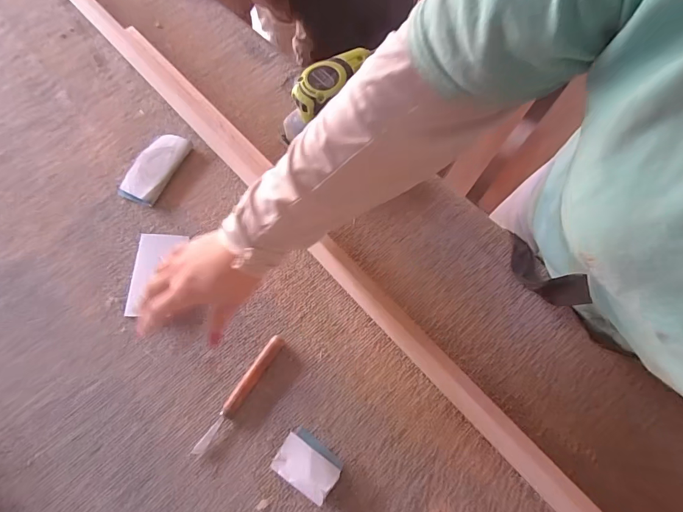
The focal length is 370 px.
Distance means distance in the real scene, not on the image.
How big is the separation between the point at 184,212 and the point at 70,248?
0.529ft

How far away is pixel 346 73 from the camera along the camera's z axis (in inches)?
17.58

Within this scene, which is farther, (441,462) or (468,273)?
(468,273)

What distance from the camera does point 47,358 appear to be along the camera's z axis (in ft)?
1.468

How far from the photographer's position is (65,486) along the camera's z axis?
1.312 ft

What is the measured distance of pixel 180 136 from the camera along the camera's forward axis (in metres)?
0.559

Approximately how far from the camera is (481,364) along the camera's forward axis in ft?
1.450

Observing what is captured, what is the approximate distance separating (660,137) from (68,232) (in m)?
0.627

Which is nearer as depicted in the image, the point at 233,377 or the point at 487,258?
the point at 233,377

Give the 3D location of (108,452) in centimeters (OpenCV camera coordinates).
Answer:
(-26.7, 22.4, 41.4)

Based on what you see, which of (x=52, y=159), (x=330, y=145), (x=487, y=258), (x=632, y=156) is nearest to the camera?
(x=632, y=156)

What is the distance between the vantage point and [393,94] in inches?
10.56

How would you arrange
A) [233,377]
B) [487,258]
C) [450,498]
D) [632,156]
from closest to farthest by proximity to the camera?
[632,156] → [450,498] → [233,377] → [487,258]

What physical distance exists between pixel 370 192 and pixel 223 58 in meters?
0.471

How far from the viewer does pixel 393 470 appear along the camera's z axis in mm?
407

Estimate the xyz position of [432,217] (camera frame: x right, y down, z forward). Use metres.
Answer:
(0.124, -0.054, 0.516)

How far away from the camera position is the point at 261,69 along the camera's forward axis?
0.614m

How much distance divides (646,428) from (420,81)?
439 mm

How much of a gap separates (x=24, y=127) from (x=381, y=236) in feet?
1.935

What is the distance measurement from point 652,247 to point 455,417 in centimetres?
30.0

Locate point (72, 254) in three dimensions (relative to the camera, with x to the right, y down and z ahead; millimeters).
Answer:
(-371, -3, 496)

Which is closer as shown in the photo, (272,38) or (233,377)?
(233,377)

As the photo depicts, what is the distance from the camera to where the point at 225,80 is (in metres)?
0.608
